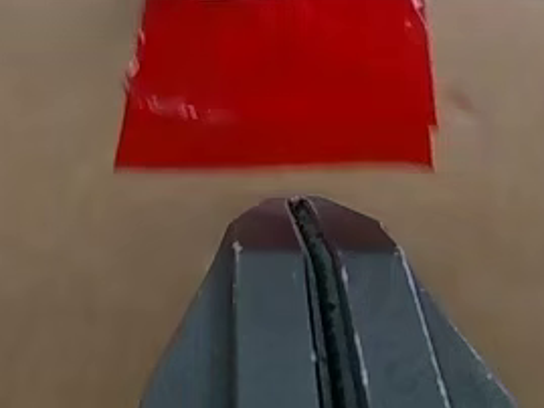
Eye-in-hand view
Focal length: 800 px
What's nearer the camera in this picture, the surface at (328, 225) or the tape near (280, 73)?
The surface at (328, 225).
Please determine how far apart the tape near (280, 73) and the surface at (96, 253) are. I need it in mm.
~41 mm.
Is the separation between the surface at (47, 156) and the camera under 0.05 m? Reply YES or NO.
NO.
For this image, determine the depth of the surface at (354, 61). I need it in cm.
~12.5 cm.
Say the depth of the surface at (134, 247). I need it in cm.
~10.6 cm.
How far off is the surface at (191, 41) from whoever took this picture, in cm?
~12.9 cm.
